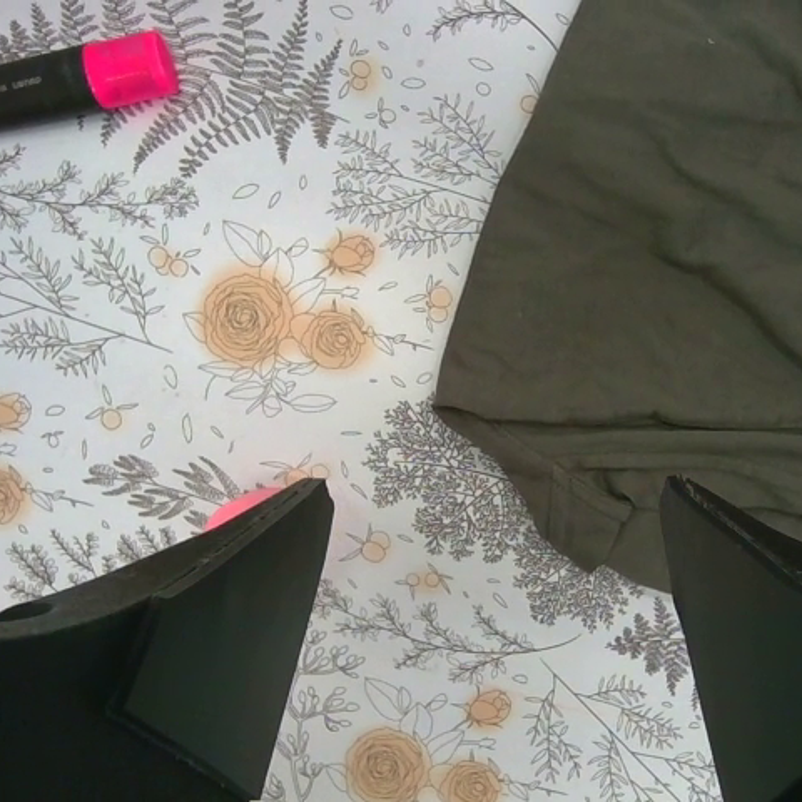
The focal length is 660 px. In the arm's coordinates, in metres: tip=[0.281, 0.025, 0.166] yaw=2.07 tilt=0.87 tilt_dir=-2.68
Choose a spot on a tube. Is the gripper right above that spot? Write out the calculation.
Tube: pixel (126, 71)
Going straight down, the gripper lands at: (487, 451)
Error right in the image ≈ -0.153 m
Error up in the image ≈ 0.162 m
Image right, in the arm's axes = (cos(yaw), sin(yaw)) = (cos(2.07), sin(2.07)) = (-0.479, 0.878)
Image up, in the arm's axes = (-sin(yaw), cos(yaw)) = (-0.878, -0.479)
Move = error right × image right + error up × image up = -0.153 × (-0.479, 0.878) + 0.162 × (-0.878, -0.479) = (-0.069, -0.212) m
Target = tip + move = (0.281, 0.025) + (-0.069, -0.212) = (0.212, -0.187) m
Length of the move = √((-0.069)² + (-0.212)²) = 0.223 m
Lined up (within 0.02 m)? 0.223 ≥ 0.02, so no
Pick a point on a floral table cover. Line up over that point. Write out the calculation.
Floral table cover: pixel (216, 274)
Going straight down, the gripper lands at: (487, 451)
Error right in the image ≈ -0.123 m
Error up in the image ≈ 0.080 m
Image right, in the arm's axes = (cos(yaw), sin(yaw)) = (cos(2.07), sin(2.07)) = (-0.479, 0.878)
Image up, in the arm's axes = (-sin(yaw), cos(yaw)) = (-0.878, -0.479)
Move = error right × image right + error up × image up = -0.123 × (-0.479, 0.878) + 0.080 × (-0.878, -0.479) = (-0.011, -0.146) m
Target = tip + move = (0.281, 0.025) + (-0.011, -0.146) = (0.270, -0.121) m
Length of the move = √((-0.011)² + (-0.146)²) = 0.146 m
Lined up before the move (within 0.02 m)? 0.146 ≥ 0.02, so no
